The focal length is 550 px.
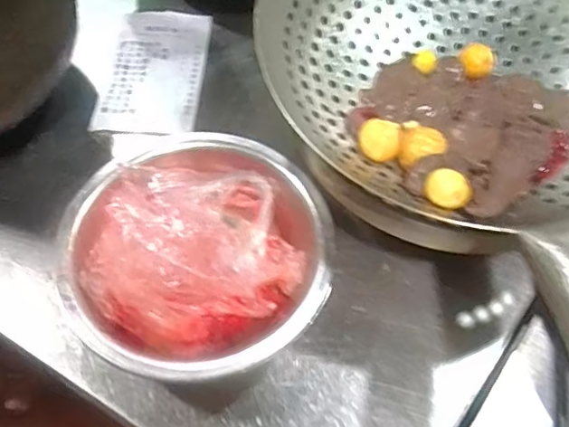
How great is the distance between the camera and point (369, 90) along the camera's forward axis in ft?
1.240

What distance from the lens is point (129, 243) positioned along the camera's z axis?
0.997ft

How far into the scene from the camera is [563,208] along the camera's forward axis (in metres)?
0.311

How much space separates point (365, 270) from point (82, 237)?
18.0 cm

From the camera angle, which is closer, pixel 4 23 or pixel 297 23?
pixel 4 23

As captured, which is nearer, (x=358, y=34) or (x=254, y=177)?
(x=254, y=177)

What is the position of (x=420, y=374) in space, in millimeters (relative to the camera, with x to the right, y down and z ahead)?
(82, 97, 329)

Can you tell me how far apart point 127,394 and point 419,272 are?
20.1cm

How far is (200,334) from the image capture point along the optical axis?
1.001 ft

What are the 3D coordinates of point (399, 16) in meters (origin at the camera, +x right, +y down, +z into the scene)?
(0.085, -0.146, 0.407)

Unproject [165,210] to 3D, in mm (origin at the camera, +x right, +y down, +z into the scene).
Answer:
(-64, -2, 294)

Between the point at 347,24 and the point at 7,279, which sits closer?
the point at 7,279

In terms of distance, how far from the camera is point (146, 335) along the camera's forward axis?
0.988ft

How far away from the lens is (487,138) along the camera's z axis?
33.6cm

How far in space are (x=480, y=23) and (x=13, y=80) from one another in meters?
0.326

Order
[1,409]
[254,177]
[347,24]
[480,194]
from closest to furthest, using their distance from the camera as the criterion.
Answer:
[480,194], [254,177], [347,24], [1,409]

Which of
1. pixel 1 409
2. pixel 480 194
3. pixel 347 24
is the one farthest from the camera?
pixel 1 409

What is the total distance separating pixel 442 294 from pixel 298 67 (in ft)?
0.579

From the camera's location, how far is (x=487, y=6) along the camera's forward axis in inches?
16.05

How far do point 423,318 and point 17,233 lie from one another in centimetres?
27.6

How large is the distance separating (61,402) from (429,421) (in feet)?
3.318

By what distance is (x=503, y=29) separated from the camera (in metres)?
0.402

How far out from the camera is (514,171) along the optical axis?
321mm
